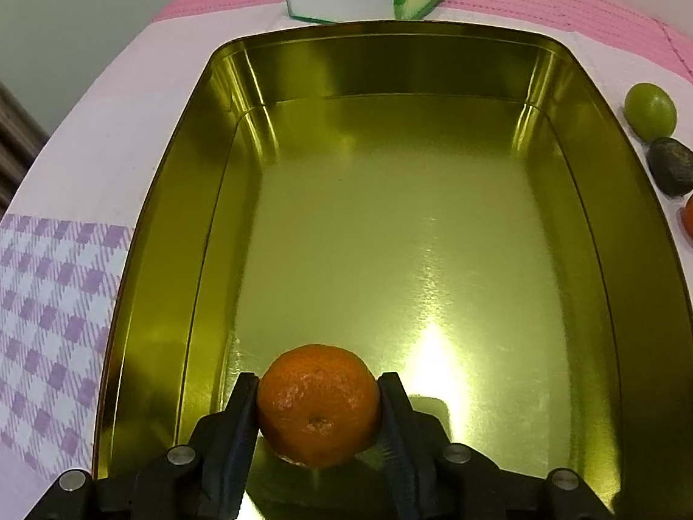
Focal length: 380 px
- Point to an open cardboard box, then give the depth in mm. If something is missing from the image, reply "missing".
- missing
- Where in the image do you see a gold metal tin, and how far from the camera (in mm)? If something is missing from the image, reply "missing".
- (406, 240), 148 millimetres
